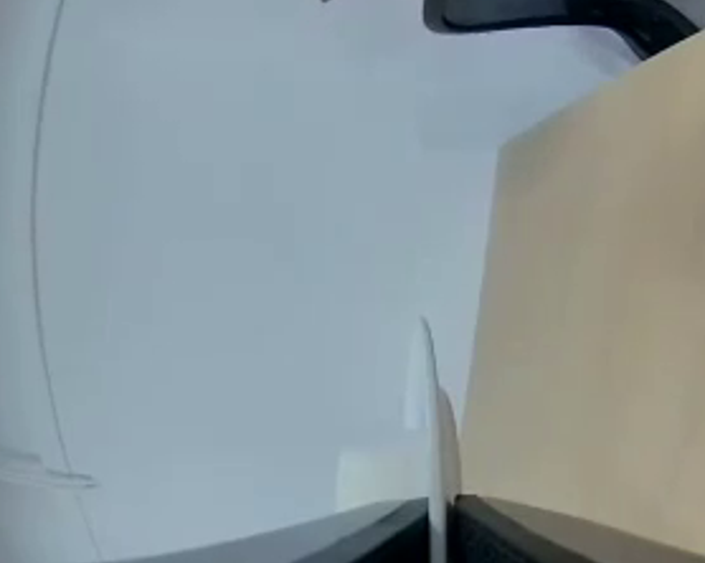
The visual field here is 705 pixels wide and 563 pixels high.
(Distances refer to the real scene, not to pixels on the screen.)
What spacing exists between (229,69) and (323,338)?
0.77 meters

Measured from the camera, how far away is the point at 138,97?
1.05 metres

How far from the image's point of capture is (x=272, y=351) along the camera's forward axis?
1085 millimetres

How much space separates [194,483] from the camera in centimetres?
118.6

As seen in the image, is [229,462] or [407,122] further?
[229,462]

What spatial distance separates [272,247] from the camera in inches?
41.21

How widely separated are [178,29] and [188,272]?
2.266 feet

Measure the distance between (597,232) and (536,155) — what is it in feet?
0.98

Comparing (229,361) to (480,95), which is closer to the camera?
(480,95)

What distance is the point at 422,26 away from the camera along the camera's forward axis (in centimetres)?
92.3

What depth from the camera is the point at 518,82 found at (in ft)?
2.96

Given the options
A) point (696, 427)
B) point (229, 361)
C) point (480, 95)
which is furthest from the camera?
point (229, 361)

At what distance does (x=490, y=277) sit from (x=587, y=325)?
45.0 centimetres

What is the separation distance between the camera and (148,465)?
3.936ft

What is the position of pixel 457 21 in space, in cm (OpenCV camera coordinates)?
(17.5, -50.4, 65.0)

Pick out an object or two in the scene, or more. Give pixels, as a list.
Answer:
- plate (437, 437)

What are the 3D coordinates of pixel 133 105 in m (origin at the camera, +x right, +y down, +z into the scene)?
(-0.646, -0.503, 1.052)

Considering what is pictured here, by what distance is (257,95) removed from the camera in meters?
1.00
